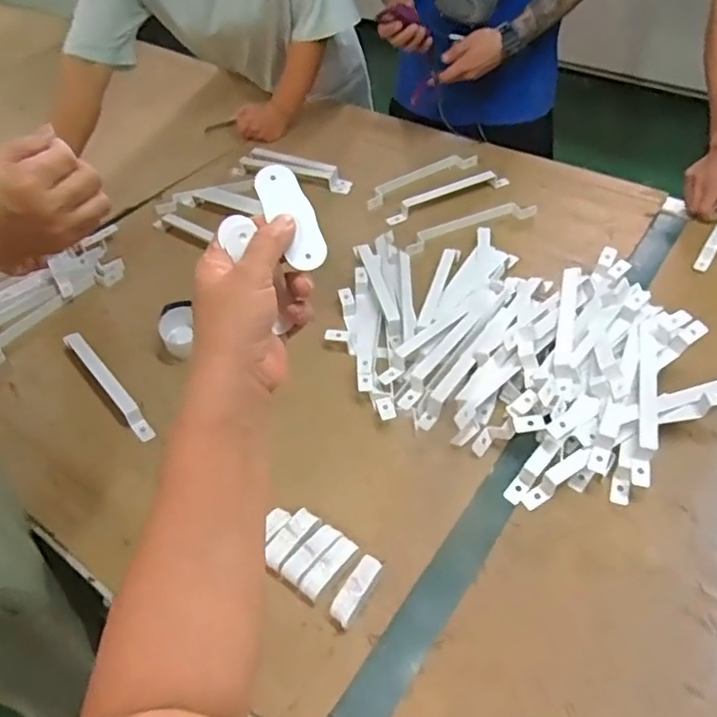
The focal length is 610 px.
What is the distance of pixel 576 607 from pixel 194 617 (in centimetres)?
48.3

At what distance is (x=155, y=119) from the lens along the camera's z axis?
1.480 m

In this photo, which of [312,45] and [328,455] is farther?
[312,45]

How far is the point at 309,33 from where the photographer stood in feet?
4.204

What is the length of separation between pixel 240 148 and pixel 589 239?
2.517 feet

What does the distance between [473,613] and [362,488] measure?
20.0cm

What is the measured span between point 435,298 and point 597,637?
51.5 centimetres

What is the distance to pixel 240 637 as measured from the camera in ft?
1.079

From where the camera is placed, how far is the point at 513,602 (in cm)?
66.5

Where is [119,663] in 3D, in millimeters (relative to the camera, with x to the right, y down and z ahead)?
(-121, 154, 309)

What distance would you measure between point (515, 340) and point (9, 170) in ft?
1.994

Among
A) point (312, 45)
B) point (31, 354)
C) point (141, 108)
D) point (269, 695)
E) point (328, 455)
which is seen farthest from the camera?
point (141, 108)

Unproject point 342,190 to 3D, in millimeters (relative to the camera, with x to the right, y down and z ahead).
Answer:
(-32, -343, 1241)

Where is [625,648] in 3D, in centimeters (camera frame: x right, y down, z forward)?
(27.5, 29.9, 62.7)

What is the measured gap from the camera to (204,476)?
33.5cm

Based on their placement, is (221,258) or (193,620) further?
(221,258)

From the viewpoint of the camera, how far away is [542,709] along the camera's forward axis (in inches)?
23.57

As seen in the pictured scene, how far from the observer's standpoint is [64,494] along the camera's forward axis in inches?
30.20

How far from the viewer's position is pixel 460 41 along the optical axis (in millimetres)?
1183

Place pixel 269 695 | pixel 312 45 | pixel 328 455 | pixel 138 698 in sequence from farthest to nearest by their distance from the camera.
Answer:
pixel 312 45 > pixel 328 455 > pixel 269 695 > pixel 138 698

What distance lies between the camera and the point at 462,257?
3.546 feet

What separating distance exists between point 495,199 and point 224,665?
109.1cm

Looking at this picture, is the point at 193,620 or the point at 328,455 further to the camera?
the point at 328,455
